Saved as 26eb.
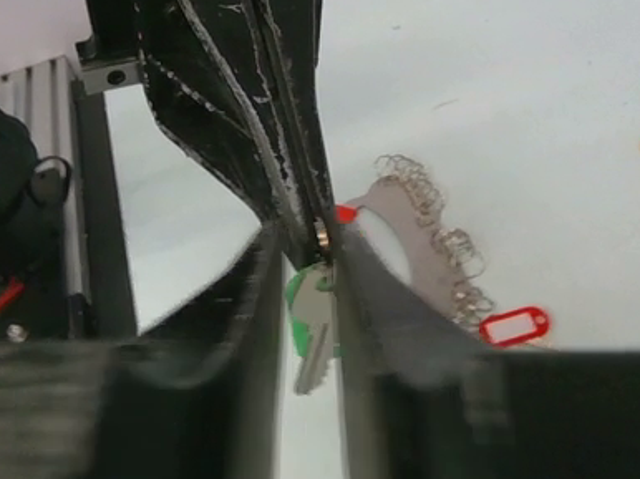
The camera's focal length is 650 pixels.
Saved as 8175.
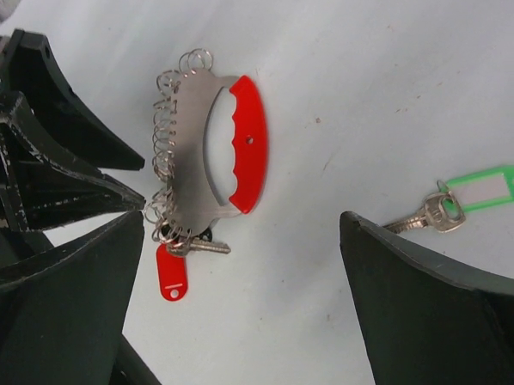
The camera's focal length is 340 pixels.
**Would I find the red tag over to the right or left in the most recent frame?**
left

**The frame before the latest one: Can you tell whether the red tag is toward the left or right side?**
right

